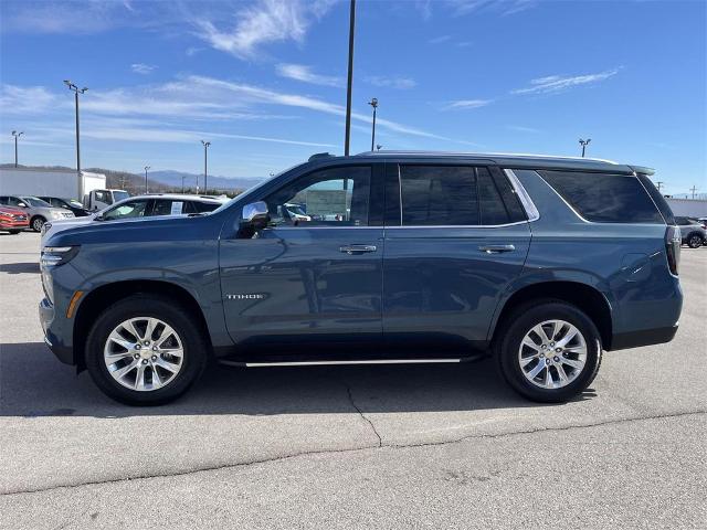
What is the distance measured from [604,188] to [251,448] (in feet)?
11.1

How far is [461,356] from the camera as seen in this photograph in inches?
165

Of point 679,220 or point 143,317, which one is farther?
point 679,220

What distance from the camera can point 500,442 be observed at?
355 cm

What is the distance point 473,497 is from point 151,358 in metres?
2.51

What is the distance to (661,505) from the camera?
9.24 feet

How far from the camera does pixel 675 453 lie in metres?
3.41

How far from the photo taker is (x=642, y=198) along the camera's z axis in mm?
4328

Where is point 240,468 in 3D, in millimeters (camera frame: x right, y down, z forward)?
(-676, 1216, 3164)

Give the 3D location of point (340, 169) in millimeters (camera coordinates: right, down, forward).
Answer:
(-100, -751, 4168)

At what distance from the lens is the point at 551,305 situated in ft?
13.7

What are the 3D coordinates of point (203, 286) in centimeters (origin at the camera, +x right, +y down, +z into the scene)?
(-111, 16, 394)

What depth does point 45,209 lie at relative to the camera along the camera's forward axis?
75.5 ft

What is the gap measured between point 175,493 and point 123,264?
5.69ft

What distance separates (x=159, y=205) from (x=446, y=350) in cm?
797

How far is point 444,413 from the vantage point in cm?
404

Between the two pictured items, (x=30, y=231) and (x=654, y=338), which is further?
(x=30, y=231)

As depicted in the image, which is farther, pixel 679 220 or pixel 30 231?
pixel 679 220

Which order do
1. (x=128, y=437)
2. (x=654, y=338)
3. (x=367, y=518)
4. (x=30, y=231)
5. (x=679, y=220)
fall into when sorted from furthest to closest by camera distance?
(x=679, y=220) > (x=30, y=231) > (x=654, y=338) > (x=128, y=437) > (x=367, y=518)

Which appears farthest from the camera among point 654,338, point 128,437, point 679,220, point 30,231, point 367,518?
point 679,220

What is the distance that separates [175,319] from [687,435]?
374 cm

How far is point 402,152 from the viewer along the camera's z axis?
430cm

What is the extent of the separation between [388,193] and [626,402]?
2.58 m
